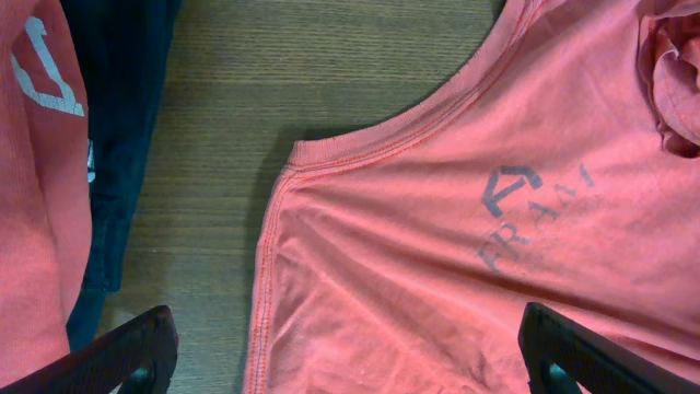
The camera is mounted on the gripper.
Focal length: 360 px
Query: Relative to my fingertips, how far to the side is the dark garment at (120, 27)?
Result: Left: 11.0 cm.
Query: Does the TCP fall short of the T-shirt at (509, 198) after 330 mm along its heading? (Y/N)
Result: N.
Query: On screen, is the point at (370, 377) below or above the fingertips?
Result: Below.
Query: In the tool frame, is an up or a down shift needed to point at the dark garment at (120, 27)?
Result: Up.
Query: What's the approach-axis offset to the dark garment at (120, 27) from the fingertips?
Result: About 11.7 cm.
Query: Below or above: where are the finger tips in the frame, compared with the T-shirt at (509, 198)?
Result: Below.
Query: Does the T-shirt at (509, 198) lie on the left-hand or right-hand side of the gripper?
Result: Right.
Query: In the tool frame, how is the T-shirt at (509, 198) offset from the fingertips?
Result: Right: 10.5 cm, down: 3.1 cm and forward: 13.9 cm.
